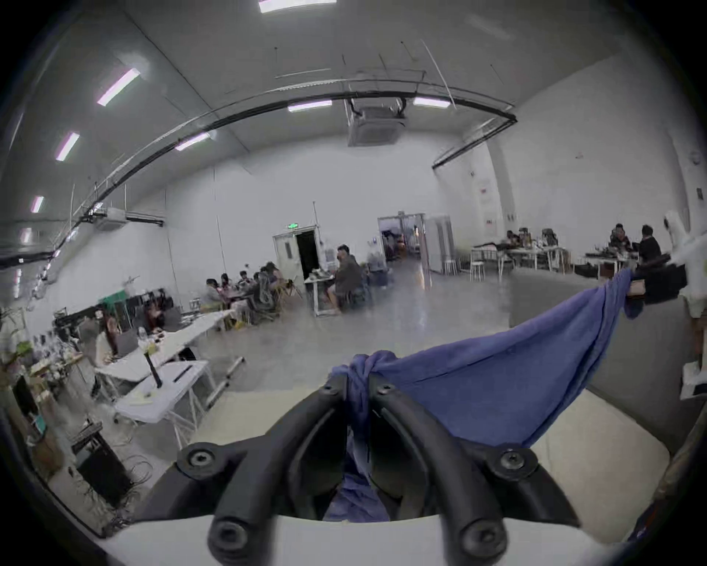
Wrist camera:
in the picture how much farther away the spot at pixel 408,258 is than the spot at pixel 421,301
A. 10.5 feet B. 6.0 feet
A
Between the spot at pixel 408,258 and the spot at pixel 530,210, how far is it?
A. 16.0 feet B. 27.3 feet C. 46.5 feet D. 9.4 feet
A
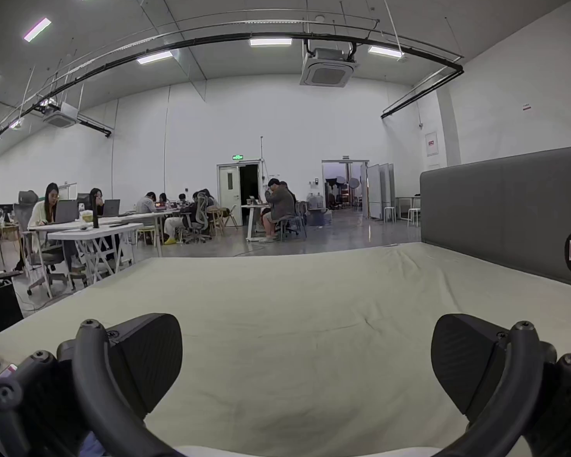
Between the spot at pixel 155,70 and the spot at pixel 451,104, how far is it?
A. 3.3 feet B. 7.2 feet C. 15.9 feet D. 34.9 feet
D
